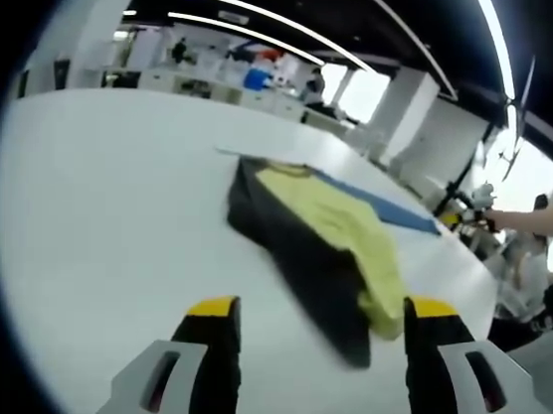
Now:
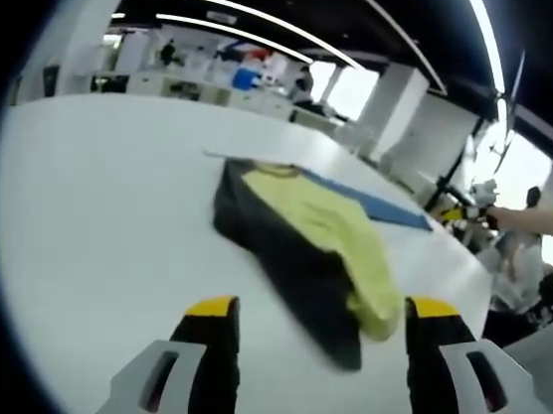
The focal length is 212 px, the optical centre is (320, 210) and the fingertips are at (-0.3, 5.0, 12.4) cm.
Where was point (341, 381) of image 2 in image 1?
[349, 379]
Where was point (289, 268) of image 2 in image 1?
[304, 266]
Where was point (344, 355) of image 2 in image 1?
[355, 354]
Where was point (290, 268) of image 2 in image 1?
[305, 266]
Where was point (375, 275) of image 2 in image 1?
[386, 276]
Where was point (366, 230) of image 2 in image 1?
[378, 232]
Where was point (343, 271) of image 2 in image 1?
[356, 270]
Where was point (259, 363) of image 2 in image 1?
[266, 361]
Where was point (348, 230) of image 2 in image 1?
[360, 231]
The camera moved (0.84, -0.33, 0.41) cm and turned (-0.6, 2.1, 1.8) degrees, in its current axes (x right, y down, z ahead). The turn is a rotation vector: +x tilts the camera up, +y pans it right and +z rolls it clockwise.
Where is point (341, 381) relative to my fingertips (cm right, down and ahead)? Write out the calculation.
Match in image 1: (349, 379)
Lens distortion: too large to triangulate
Depth by eye ≈ 14.5 cm
Right of the camera ≈ 1.9 cm
Down from the camera ≈ 15.5 cm
From the fingertips = (right, down, depth) − fingertips = (1.9, 15.5, 14.5) − (-0.3, 5.0, 12.4) = (2.2, 10.5, 2.1) cm
Is that point where the fingertips would close? no
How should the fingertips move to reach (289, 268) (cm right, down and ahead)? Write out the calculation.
Match in image 1: (304, 266)
Lens distortion: small
With the camera's turn undone = (304, 266) rotated by (0.6, -2.1, -1.8) degrees = (298, 264)
Parallax in x = 298 − 289 = 9 px, too small to triangulate
Depth by eye ≈ 22.7 cm
Right of the camera ≈ -3.4 cm
Down from the camera ≈ 6.4 cm
From the fingertips = (right, down, depth) − fingertips = (-3.4, 6.4, 22.7) − (-0.3, 5.0, 12.4) = (-3.1, 1.4, 10.3) cm
Is that point where the fingertips would close? no
